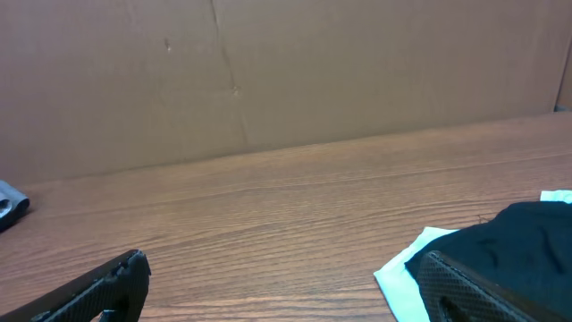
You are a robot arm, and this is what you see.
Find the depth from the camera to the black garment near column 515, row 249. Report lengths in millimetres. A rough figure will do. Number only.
295
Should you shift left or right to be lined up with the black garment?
right
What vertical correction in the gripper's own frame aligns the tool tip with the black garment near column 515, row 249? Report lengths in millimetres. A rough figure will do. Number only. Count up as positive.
-134
